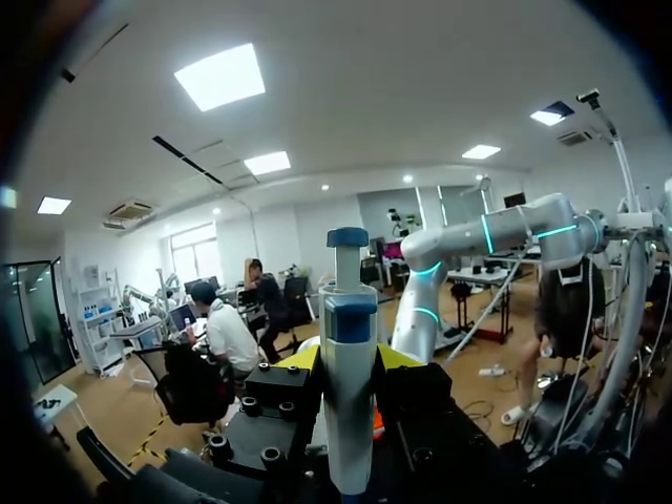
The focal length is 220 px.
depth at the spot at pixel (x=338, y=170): 3.7 m
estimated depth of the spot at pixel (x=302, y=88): 1.4 m
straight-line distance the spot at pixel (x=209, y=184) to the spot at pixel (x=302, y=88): 2.3 m
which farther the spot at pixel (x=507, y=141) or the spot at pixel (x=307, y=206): the spot at pixel (x=307, y=206)
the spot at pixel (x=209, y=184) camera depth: 2.8 m
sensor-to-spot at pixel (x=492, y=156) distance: 3.5 m
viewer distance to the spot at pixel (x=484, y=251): 0.5 m
